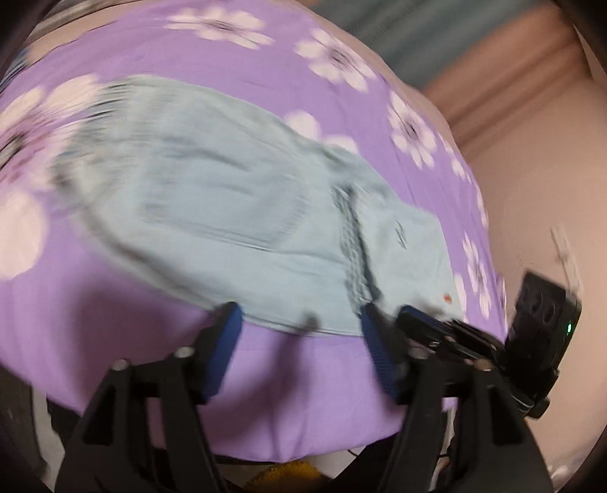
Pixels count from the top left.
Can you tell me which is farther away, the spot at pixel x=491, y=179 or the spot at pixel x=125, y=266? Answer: the spot at pixel x=491, y=179
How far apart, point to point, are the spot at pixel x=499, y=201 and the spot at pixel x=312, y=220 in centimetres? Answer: 155.8 cm
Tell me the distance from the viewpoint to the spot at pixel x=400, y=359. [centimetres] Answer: 7.2 cm
